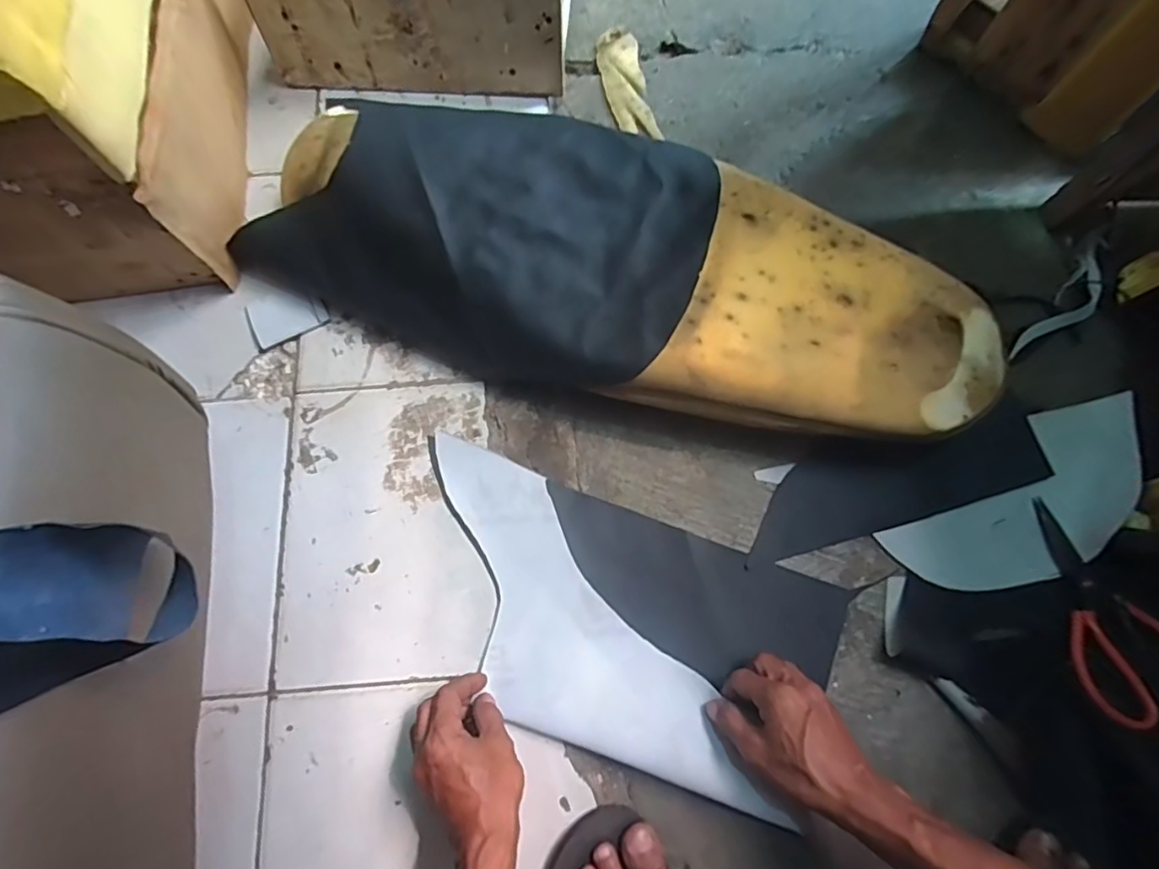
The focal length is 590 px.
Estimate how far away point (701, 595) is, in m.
0.570
